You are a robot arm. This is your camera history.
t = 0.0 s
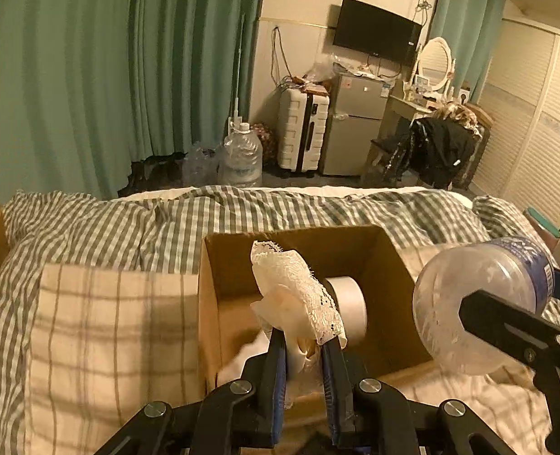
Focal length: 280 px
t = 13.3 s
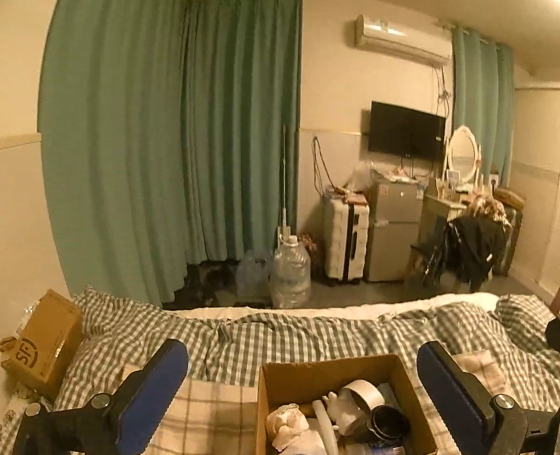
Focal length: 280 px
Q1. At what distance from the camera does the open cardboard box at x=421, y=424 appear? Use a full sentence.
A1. The photo places the open cardboard box at x=421, y=424 at a depth of 26.0 cm.

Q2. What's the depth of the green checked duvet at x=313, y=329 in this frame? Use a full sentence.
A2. The z-distance from the camera to the green checked duvet at x=313, y=329 is 56.9 cm.

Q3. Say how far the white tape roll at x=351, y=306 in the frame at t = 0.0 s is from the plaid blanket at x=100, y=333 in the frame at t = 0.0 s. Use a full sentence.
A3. Going straight from the white tape roll at x=351, y=306 in the frame at t = 0.0 s to the plaid blanket at x=100, y=333 in the frame at t = 0.0 s covers 30.8 cm.

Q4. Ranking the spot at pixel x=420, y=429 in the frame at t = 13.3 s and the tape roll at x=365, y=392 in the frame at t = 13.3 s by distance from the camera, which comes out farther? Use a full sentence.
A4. Comparing the tape roll at x=365, y=392 in the frame at t = 13.3 s and the spot at pixel x=420, y=429 in the frame at t = 13.3 s, the more distant object is the tape roll at x=365, y=392 in the frame at t = 13.3 s.

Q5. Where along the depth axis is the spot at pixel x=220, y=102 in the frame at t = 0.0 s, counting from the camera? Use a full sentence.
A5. Measured from the camera, the spot at pixel x=220, y=102 in the frame at t = 0.0 s is 202.8 cm away.

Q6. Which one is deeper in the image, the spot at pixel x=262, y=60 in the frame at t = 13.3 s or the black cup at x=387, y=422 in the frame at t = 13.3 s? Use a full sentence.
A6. From the camera's viewpoint, the farther of the black cup at x=387, y=422 in the frame at t = 13.3 s and the spot at pixel x=262, y=60 in the frame at t = 13.3 s is the spot at pixel x=262, y=60 in the frame at t = 13.3 s.

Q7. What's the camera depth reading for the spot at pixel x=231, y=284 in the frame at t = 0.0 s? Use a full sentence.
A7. The range from the camera to the spot at pixel x=231, y=284 in the frame at t = 0.0 s is 34.4 cm.

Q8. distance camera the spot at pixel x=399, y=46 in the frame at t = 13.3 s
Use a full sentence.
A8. The distance between the camera and the spot at pixel x=399, y=46 in the frame at t = 13.3 s comes out to 181.0 cm.

